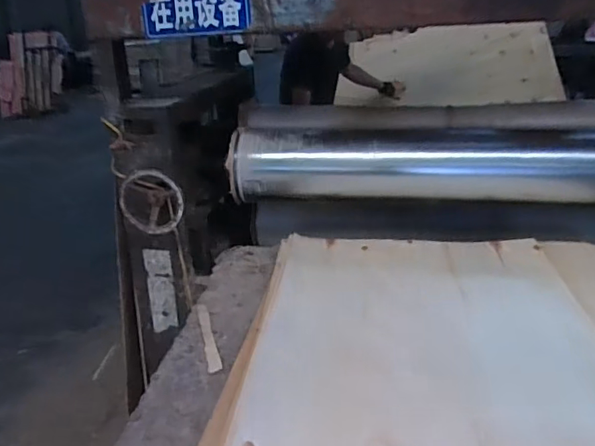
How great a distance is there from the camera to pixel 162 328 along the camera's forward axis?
1395mm

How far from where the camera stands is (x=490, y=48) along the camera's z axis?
256.2 cm

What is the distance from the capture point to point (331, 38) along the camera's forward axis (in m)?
2.28

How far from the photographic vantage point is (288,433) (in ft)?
2.49

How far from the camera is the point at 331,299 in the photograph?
109.8cm

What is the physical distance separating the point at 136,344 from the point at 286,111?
31.81 inches

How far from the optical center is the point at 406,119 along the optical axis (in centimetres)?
139.2

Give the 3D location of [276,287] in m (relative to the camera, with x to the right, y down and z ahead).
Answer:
(-0.046, 0.144, 1.142)

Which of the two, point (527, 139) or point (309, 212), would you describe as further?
point (309, 212)

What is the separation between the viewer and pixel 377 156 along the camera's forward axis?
1333 millimetres

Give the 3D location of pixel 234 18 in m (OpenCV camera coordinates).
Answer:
(-0.131, -0.425, 1.065)

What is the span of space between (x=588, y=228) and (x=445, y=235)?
0.38m

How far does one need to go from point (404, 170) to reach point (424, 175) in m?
0.05

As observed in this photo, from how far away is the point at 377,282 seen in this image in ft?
3.87

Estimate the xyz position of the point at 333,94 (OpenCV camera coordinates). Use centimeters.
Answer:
(16.5, -59.7, 240.6)

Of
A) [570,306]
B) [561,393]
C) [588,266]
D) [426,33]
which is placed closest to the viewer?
[561,393]

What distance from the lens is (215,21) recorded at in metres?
1.08

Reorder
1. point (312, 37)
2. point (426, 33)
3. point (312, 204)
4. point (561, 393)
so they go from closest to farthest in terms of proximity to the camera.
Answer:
point (561, 393) → point (312, 204) → point (312, 37) → point (426, 33)

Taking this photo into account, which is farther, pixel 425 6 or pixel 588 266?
pixel 588 266

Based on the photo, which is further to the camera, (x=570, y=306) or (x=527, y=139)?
(x=527, y=139)

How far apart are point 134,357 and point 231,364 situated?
637 mm

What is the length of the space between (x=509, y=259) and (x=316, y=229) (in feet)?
2.07

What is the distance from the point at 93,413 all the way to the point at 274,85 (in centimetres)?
153.7
